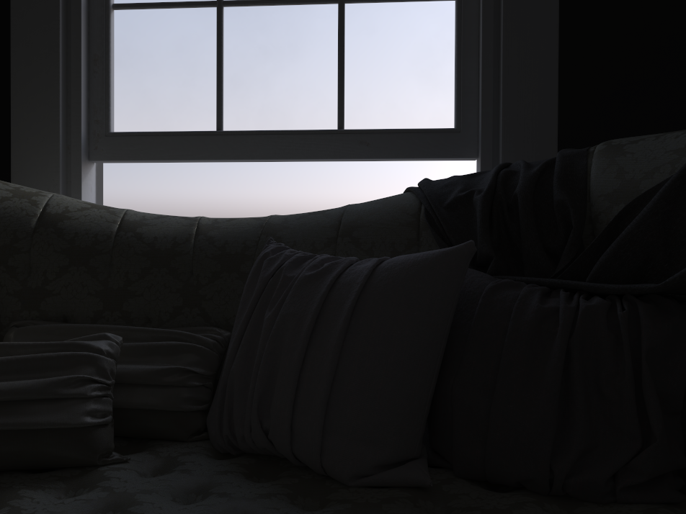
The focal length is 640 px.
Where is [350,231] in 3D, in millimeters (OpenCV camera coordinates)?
(19, -64, 1603)

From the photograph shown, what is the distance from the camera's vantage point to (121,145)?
2.25 m

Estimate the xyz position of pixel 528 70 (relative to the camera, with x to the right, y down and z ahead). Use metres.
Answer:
(0.60, -0.60, 2.06)

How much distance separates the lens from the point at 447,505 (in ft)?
3.48

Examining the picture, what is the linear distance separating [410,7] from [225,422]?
5.18ft

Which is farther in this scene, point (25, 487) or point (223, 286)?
point (223, 286)

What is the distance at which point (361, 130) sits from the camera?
7.19 feet

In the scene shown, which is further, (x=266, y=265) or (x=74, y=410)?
(x=266, y=265)

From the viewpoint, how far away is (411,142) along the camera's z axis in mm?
2177

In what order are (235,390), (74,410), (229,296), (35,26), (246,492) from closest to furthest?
(246,492) → (74,410) → (235,390) → (229,296) → (35,26)

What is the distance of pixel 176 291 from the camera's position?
1581 mm

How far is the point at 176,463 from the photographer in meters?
1.23

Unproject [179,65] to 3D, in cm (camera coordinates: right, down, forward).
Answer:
(-58, -68, 226)

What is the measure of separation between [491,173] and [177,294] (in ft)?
2.73

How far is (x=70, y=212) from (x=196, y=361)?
2.01 ft

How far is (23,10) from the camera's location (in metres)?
2.19

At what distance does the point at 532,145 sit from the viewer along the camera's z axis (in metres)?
2.07

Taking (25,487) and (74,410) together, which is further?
(74,410)

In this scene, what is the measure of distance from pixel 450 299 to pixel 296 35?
138cm

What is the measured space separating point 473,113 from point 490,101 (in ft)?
0.25

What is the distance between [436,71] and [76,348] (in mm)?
1502

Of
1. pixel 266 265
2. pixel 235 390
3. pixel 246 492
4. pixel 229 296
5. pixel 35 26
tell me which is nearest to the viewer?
pixel 246 492

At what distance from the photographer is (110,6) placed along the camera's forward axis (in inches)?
88.9
